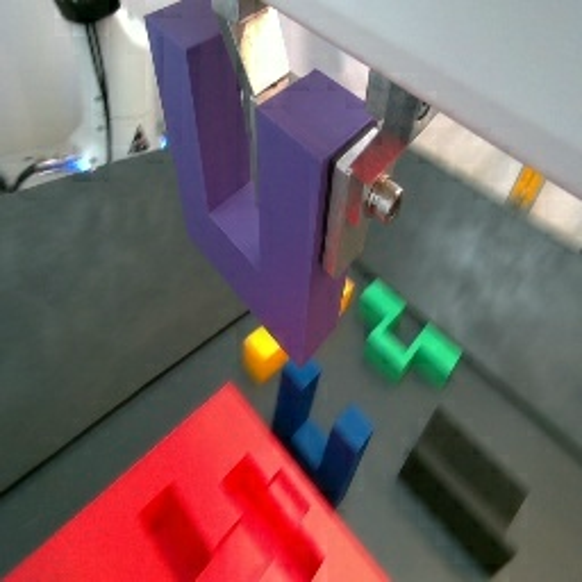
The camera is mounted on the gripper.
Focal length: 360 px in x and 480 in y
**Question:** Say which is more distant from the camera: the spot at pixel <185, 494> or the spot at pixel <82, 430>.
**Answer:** the spot at pixel <82, 430>

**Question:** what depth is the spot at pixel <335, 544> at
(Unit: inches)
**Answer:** approximately 13 inches

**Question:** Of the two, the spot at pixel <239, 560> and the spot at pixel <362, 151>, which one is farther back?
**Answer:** the spot at pixel <239, 560>

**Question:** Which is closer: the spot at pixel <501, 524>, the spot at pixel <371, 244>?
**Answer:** the spot at pixel <501, 524>

